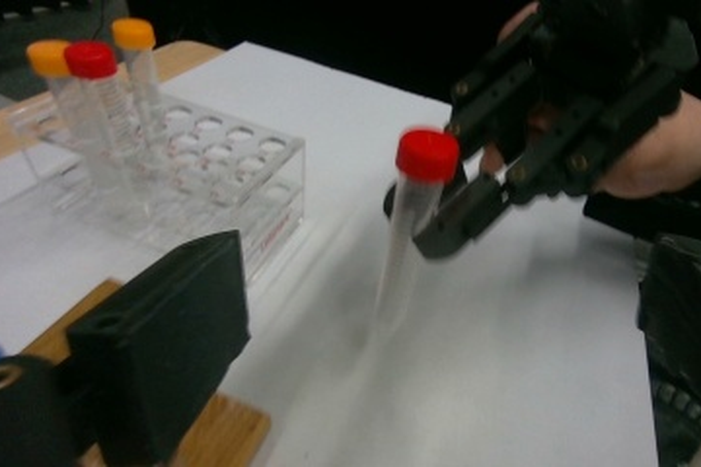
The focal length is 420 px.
the red cap @ column 427, row 148 z-depth: 142 mm.
the red cap @ column 427, row 148 grasp width: 21 mm.
